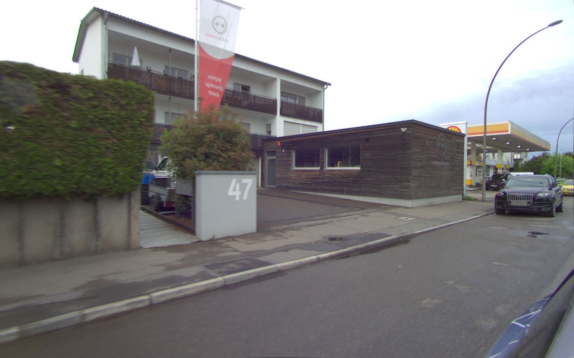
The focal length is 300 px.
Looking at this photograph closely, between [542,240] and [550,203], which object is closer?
[542,240]

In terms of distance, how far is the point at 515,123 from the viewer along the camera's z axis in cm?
2480

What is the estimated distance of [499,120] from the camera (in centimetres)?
2463

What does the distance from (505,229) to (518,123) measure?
2295cm

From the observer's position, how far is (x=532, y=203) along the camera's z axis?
1191 cm

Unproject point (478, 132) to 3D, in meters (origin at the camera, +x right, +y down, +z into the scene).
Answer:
(17.52, -3.71, 26.59)

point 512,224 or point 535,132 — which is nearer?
point 512,224

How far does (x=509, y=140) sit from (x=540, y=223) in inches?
1053

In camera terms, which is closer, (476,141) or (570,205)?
(570,205)

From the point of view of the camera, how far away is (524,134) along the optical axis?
2683cm

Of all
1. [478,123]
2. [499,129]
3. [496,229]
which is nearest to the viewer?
[496,229]

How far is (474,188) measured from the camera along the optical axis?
29.8m

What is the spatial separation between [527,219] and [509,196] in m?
1.82

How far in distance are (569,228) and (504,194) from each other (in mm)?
3997

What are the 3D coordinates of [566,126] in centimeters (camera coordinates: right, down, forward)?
(3755, -632, 3928)

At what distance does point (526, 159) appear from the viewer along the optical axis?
227 feet

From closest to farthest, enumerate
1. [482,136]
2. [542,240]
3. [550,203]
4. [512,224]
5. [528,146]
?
[542,240]
[512,224]
[550,203]
[482,136]
[528,146]

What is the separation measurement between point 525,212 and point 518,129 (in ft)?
53.8

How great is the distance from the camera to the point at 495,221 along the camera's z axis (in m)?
10.1

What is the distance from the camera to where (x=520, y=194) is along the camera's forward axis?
12.0 metres

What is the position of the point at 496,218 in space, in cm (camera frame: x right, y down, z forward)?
(776, 150, 1080)

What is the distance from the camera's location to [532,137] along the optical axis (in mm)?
29469

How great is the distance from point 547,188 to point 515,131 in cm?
1607
